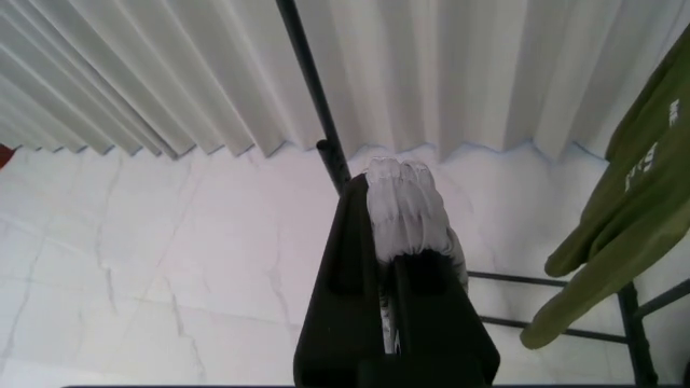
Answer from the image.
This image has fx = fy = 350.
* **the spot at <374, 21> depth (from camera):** 1048 mm
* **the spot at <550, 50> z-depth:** 1037 mm
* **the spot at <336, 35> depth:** 1145 mm
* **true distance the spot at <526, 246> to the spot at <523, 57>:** 619 mm
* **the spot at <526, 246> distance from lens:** 1200 mm
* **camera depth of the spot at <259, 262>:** 1402 mm
